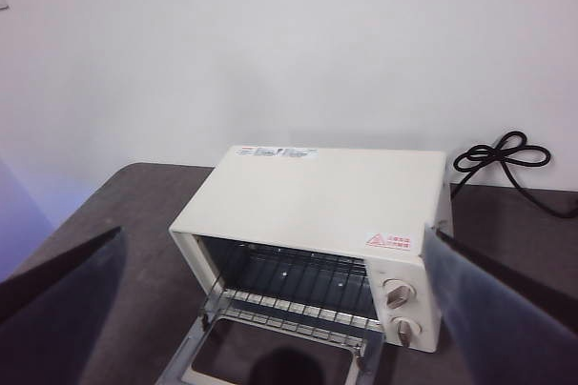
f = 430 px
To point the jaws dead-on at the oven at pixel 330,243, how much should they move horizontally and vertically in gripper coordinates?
Right 6.0 centimetres and down 21.7 centimetres
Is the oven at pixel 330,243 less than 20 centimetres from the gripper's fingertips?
No
